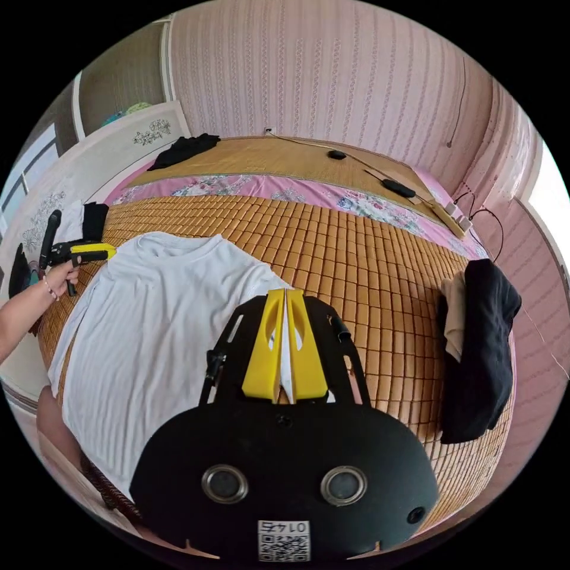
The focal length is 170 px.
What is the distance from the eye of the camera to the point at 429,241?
401 millimetres

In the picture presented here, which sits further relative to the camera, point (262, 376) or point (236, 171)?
point (236, 171)

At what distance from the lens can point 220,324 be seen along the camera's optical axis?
0.870 feet

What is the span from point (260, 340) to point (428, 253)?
1.759ft

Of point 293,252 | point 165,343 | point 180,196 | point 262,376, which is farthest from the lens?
point 180,196

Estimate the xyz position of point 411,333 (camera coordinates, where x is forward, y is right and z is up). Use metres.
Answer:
(0.259, 0.240, -0.086)

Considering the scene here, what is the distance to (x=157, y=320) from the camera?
26.6 centimetres

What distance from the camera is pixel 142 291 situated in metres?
0.293

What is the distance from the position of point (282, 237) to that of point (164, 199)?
0.551 metres

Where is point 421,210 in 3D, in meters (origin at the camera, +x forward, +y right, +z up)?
(0.505, 0.560, 0.324)

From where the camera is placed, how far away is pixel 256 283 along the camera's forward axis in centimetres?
29.7

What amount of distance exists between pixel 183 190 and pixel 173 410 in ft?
2.384

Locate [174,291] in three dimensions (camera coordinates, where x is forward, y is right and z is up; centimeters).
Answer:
(29.6, -22.8, -0.6)

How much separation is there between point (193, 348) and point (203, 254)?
0.200 m

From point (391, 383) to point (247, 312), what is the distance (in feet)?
0.891

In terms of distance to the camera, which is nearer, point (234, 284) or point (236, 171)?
point (234, 284)

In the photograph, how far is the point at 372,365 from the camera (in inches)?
9.23

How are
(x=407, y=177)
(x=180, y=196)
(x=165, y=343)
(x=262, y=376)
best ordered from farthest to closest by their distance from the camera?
(x=407, y=177), (x=180, y=196), (x=165, y=343), (x=262, y=376)

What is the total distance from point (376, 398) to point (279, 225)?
1.345ft

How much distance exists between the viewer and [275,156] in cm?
71.9

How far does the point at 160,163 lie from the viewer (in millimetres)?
786

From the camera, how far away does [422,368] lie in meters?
0.224

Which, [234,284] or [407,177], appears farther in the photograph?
[407,177]
